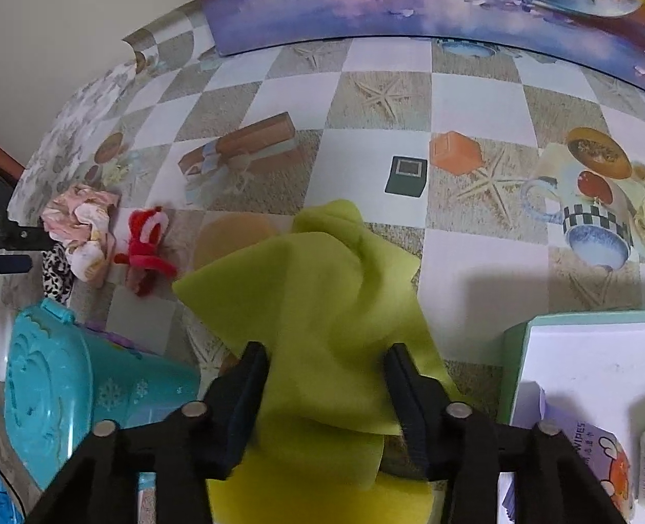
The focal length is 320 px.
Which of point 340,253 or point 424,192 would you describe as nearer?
point 340,253

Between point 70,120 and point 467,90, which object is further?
point 70,120

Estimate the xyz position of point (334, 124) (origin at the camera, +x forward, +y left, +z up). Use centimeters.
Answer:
(18.6, -0.8, 8.6)

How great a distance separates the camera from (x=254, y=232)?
17.3 centimetres

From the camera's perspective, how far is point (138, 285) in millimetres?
171

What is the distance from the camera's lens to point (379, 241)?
131 mm

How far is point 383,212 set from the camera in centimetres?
15.7

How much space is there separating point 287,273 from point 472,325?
84 mm

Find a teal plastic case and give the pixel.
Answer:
[61,387]

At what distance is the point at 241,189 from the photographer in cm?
18.7

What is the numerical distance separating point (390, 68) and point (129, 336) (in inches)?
10.12

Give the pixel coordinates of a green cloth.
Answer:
(333, 305)

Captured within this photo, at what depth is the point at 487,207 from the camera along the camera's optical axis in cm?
14.2

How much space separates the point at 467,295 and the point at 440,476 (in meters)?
0.088

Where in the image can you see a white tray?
(625,357)

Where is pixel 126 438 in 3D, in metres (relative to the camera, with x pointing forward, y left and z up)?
(0.062, 0.052, -0.047)

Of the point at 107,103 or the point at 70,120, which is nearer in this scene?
the point at 107,103

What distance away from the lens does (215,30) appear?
23.4cm

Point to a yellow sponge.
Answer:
(318, 510)

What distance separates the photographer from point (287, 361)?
97mm

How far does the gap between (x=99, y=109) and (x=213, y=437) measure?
18.35 inches
